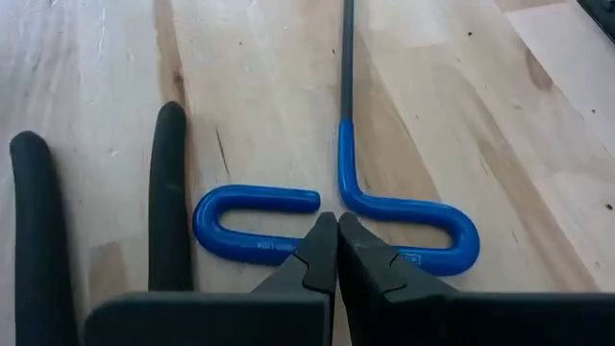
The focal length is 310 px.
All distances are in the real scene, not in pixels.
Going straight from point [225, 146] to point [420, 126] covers 8.6cm.
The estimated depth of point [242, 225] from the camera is 11.7cm.
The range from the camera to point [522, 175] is 13.5cm.
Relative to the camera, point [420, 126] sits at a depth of 14.1cm.
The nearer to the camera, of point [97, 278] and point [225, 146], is point [97, 278].
